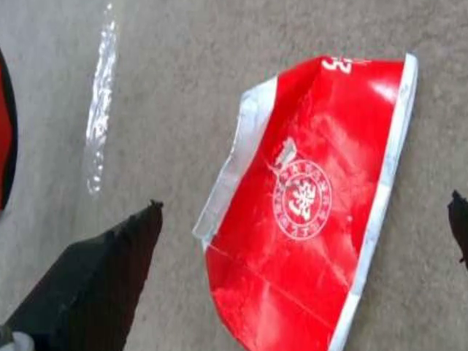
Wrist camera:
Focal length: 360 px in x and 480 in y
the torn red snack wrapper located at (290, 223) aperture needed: 92 millimeters
